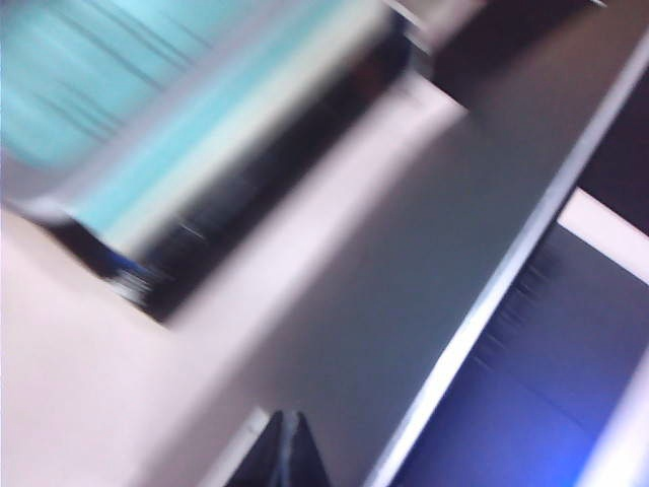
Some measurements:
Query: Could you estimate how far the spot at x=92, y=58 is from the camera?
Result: Roughly 26 cm.
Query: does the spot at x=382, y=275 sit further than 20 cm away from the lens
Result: yes
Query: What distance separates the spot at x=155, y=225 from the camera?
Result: Close to 28 cm.
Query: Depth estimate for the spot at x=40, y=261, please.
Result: Roughly 32 cm from the viewpoint.
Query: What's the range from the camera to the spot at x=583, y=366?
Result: It's 32 cm away.
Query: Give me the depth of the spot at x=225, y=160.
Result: Around 29 cm.
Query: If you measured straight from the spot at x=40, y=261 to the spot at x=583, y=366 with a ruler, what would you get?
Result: Looks like 39 cm.
